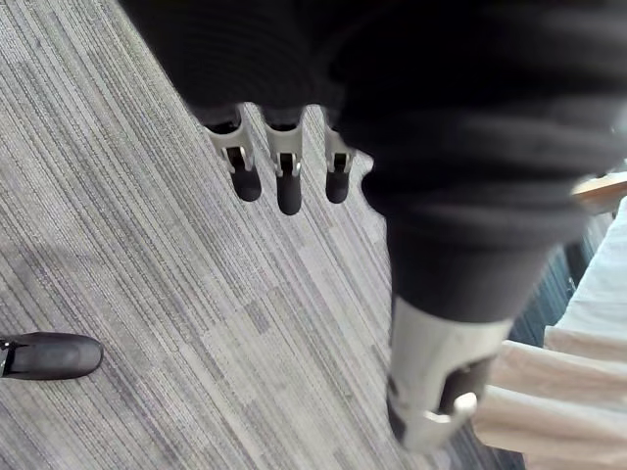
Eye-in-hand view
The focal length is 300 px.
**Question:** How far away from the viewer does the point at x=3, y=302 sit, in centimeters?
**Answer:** 41.8cm

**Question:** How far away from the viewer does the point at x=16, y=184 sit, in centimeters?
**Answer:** 44.3cm

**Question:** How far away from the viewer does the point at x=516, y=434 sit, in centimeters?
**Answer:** 59.6cm

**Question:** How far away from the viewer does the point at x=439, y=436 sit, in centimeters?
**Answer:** 8.3cm

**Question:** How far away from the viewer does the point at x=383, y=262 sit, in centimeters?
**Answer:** 86.6cm

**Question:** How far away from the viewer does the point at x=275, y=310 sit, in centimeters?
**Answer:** 65.0cm

